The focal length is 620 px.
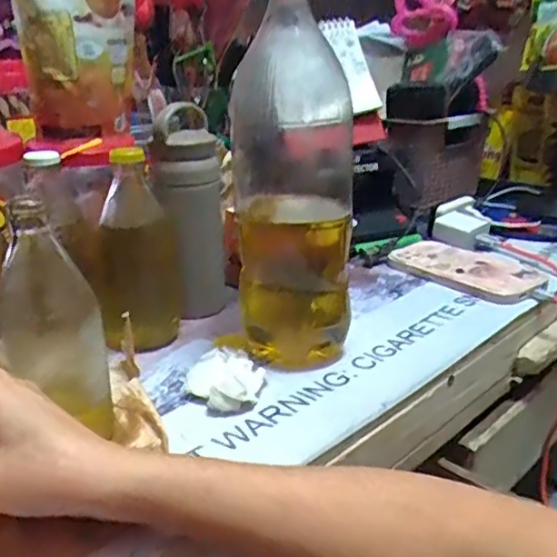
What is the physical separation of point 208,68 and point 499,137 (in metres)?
0.51

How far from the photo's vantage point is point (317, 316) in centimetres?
51.2

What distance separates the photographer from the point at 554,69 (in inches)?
34.18

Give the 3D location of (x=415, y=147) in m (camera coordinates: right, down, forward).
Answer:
(0.198, -0.189, 0.903)

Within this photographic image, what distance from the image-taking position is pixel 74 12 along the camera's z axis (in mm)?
553

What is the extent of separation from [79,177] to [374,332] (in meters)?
0.30

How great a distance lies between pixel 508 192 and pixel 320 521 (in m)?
0.77

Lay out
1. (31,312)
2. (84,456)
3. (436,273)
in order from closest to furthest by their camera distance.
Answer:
(84,456) < (31,312) < (436,273)

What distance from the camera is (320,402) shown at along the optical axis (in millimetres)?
472

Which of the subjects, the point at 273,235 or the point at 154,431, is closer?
the point at 154,431

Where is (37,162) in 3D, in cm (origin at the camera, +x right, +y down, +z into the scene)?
(-19.9, -9.6, 51.1)

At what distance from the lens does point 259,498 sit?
0.32 metres

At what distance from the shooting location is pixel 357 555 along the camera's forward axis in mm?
311

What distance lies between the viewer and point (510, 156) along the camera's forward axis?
1.08 meters

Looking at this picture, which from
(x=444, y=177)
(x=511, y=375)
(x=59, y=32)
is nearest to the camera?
(x=59, y=32)

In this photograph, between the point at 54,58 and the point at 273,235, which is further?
the point at 54,58

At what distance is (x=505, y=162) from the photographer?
107.8cm

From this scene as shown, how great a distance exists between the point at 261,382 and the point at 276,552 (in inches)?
6.80

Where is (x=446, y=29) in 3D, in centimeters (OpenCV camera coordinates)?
(26.0, -38.5, 96.8)

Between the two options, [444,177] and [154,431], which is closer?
[154,431]

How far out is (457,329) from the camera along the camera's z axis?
57.7 centimetres

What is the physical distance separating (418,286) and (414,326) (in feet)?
0.32

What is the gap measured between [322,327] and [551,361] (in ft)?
0.85
